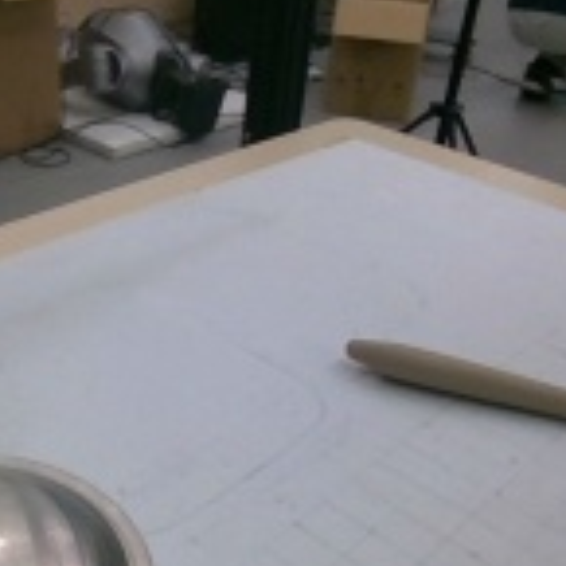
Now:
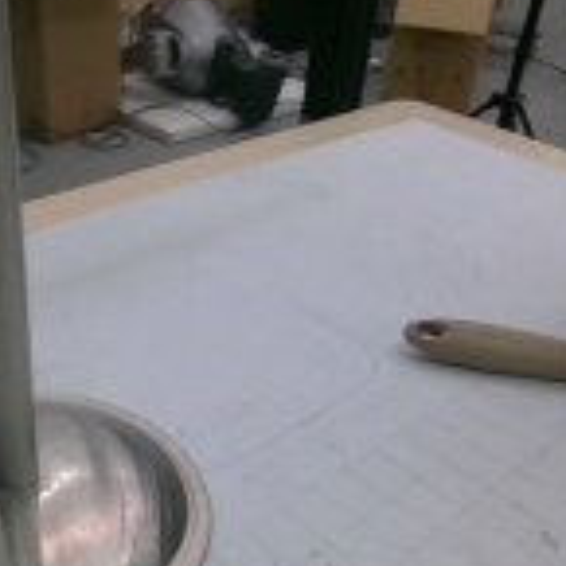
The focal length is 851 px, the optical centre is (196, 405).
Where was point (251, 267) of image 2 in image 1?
[192, 304]
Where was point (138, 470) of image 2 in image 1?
[77, 538]
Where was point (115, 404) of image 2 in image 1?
[51, 463]
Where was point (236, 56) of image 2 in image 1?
[176, 69]
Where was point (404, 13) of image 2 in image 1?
[341, 24]
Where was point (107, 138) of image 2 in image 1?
[49, 155]
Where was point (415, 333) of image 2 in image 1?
[362, 370]
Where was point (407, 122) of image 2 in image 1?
[348, 142]
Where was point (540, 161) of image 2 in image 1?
[482, 180]
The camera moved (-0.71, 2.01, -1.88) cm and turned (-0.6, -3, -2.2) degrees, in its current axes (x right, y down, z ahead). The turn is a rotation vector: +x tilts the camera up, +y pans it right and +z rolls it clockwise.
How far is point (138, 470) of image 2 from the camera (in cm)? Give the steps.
Same point in image 1: (77, 538)
Lens distortion: small
With the camera's turn undone = (77, 538) rotated by (0.6, 3, 2.2) degrees = (117, 524)
Shift in y = 524 - 470 = 54 px
Pixels from centre = 524 - 405 = 119 px
Depth = (focal length · move down - pixels from centre · move ahead) / shift = (851 · 2.01 - 119 · (-1.88)) / 54 = (1710.51 - (-223.72)) / 54 = 1934.23 / 54 = 35.8 cm
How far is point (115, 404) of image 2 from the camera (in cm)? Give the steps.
Same point in image 1: (51, 463)
Lens distortion: small
With the camera's turn undone = (51, 463) rotated by (0.6, 3, 2.2) degrees = (95, 449)
Shift in y = 449 - 404 = 45 px
Pixels from centre = 449 - 405 = 44 px
Depth = (focal length · move down - pixels from centre · move ahead) / shift = (851 · 2.01 - 44 · (-1.88)) / 45 = (1710.51 - (-82.72)) / 45 = 1793.23 / 45 = 39.8 cm
